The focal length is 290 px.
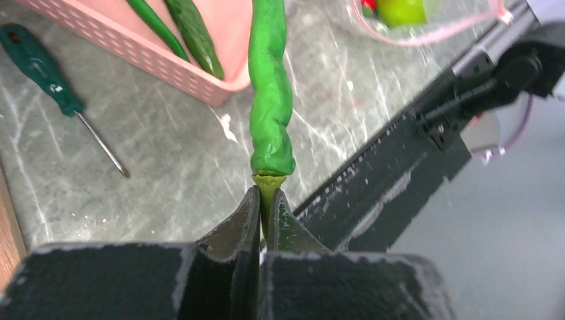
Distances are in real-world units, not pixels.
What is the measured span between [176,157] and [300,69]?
0.184m

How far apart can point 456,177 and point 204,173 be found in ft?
1.205

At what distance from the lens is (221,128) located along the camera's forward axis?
319 millimetres

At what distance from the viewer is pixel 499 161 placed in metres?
0.468

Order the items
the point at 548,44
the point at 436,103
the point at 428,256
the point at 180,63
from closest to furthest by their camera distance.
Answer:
the point at 180,63
the point at 548,44
the point at 428,256
the point at 436,103

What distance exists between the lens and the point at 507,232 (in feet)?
1.499

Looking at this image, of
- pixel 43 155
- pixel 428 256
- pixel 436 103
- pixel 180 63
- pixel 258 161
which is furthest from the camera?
pixel 436 103

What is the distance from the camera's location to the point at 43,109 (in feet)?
0.863

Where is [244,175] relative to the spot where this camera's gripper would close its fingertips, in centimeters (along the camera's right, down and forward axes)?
(-3.6, -0.2, 17.3)

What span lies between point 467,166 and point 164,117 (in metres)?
0.436

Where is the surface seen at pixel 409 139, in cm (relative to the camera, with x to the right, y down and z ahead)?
(18.2, -3.2, 40.8)

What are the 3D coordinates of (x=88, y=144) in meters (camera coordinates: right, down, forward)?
(-0.184, -0.017, 0.273)

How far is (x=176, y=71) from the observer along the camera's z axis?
0.255m

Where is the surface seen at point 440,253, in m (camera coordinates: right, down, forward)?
(0.224, 0.129, 0.402)

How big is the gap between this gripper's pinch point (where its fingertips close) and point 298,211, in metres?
0.196

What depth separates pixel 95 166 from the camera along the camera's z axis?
0.273 metres

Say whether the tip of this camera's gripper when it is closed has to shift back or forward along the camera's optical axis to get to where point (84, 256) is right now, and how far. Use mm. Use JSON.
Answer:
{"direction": "back", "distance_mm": 116}

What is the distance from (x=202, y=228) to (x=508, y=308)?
480 mm

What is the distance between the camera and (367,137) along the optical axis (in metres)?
0.385

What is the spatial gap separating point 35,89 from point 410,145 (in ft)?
1.435

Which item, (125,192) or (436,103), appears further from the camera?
(436,103)

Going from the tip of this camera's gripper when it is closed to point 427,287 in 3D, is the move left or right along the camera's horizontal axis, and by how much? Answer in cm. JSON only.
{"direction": "right", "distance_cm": 2.2}

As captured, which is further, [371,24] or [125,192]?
[371,24]

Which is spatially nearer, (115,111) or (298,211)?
(115,111)

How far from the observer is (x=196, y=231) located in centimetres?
29.8

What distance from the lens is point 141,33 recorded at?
297mm

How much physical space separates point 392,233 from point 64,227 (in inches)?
14.34
